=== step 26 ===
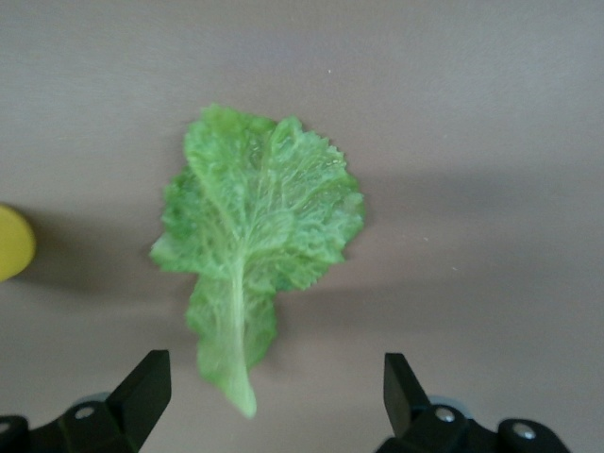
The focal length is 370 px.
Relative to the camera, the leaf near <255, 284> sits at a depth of 8.6in.
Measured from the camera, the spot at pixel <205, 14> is 7.8in away.
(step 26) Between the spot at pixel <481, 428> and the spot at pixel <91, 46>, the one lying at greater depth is the spot at pixel <91, 46>.
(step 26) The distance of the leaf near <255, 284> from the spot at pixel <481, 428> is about 5.5in.
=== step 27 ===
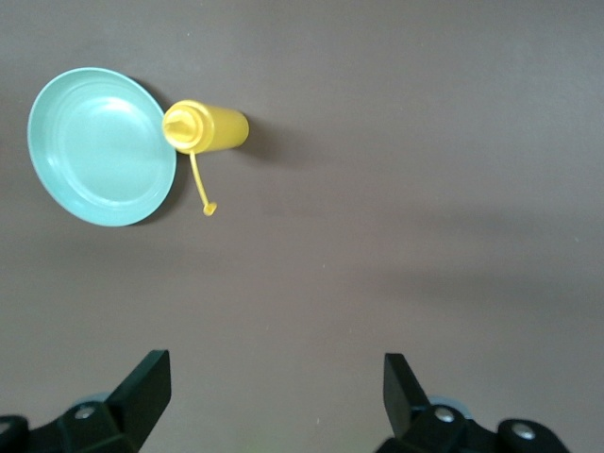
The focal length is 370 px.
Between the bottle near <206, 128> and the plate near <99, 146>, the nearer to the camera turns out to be the bottle.
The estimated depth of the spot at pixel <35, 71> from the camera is 18.6in.
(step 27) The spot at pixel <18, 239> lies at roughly 21.3in from the camera.
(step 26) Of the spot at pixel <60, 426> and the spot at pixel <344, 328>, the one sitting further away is the spot at pixel <344, 328>.
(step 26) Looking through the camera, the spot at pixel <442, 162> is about 8.8in away.
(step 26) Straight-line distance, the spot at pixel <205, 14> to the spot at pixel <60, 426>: 7.8in.
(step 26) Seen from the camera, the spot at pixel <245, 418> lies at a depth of 10.2in.
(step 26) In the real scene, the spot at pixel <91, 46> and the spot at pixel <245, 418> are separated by 10.0in, point to point.
